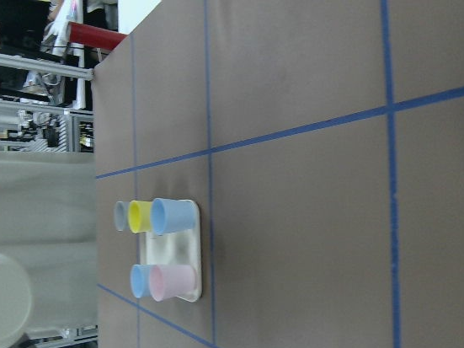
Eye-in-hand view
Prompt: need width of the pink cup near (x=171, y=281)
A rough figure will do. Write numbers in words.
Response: Seven centimetres

